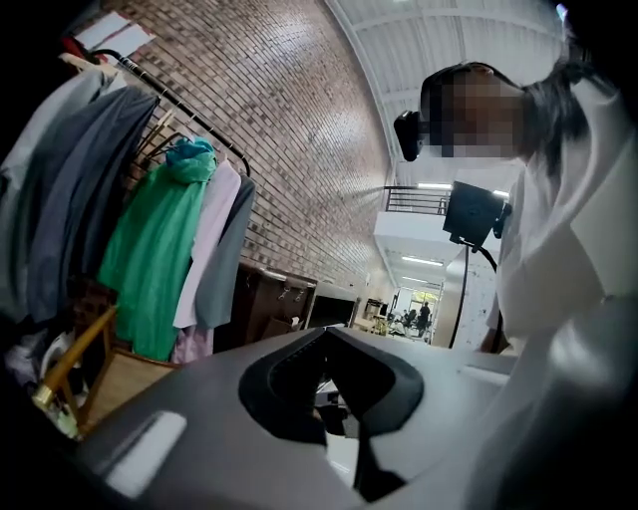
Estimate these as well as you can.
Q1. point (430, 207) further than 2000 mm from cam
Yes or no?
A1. Yes.

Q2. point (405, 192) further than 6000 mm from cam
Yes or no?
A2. No.

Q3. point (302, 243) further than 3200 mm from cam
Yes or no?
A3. No.

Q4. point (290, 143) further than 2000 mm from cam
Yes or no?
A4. No.

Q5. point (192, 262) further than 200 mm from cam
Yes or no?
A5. Yes.

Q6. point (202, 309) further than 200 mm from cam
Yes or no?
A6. Yes.

